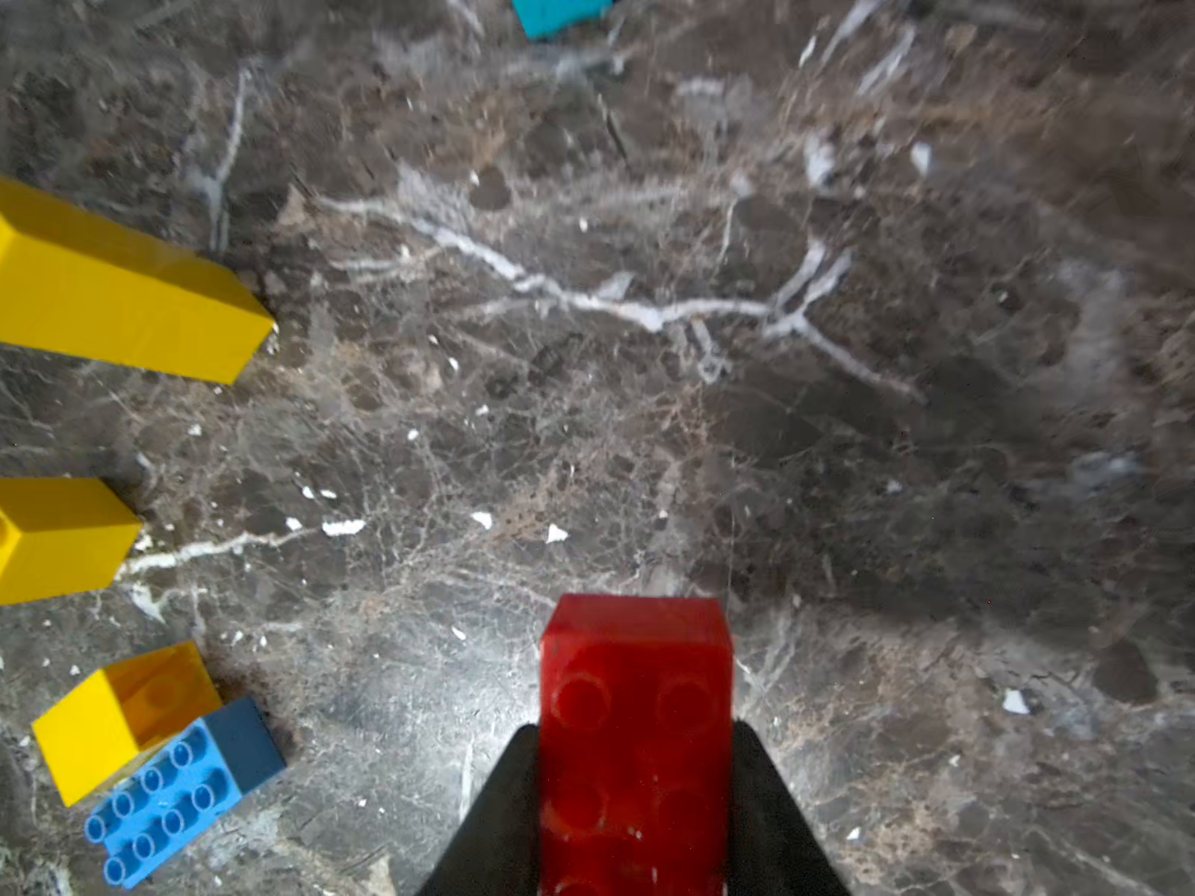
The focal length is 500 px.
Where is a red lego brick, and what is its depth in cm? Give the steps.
Pixel: (636, 658)
Opposite edges: (539, 745), (731, 745)
Apparent size = 731 - 539 = 192 px
Real size ≈ 3.1 cm
Distance = focal length × real size / apparent size = 500 × 3.1 / 192 = 8.1 cm
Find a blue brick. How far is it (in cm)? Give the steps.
Pixel: (223, 757)
Opposite edges: (153, 758), (208, 827)
Apparent size = √((208 - 153)² + (827 - 758)²) = 88 px
Real size ≈ 3.1 cm
Distance = focal length × real size / apparent size = 500 × 3.1 / 88 = 17.6 cm
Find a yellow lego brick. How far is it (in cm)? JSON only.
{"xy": [33, 539], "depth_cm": 18.0}
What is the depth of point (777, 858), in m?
0.064
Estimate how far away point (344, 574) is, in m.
0.194
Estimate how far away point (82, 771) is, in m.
0.176
